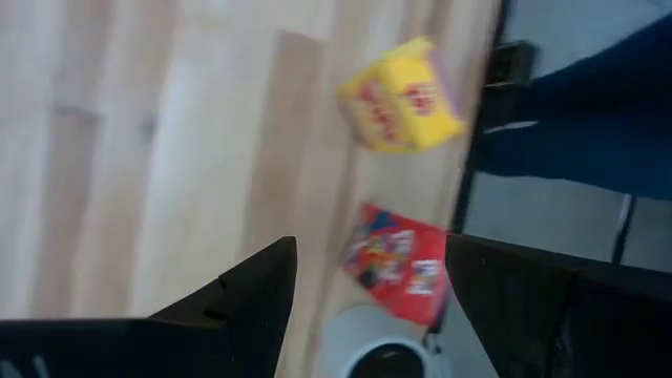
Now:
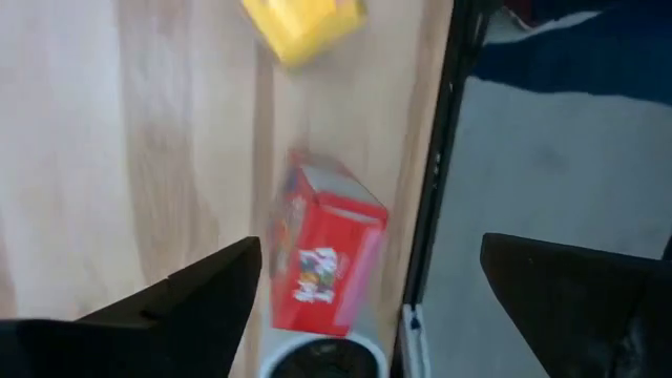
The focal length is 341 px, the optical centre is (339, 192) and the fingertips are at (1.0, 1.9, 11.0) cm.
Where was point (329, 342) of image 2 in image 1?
[390, 349]
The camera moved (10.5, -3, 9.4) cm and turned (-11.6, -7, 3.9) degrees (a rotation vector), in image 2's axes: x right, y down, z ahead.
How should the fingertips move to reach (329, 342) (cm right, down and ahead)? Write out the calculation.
In image 1: (390, 349)
Lens distortion: small
Without the rotation = (390, 349) rotated by (11.6, 7, -3.9) degrees = (437, 270)
Disparity in x = 437 - 329 = 108 px
Pixels from centre = 437 - 339 = 98 px
Depth = (focal length * move right - pixels from centre * move ahead) / disparity = (341 * 10.5 - 98 * 9.4) / 108 = (3580.5 - 921.2) / 108 = 2659.3 / 108 = 24.6 cm
Right of the camera = (x - centre x) * depth / focal length = (329 - 339) * 24.6 / 341 = -0.7 cm
Down from the camera = (y - centre y) * depth / focal length = (342 - 192) * 24.6 / 341 = 10.8 cm
From the fingertips = (right, down, depth) - fingertips = (-0.7, 10.8, 24.6) - (1.0, 1.9, 11.0) = (-1.7, 8.9, 13.6) cm
Would the fingertips close on that exact spot? no
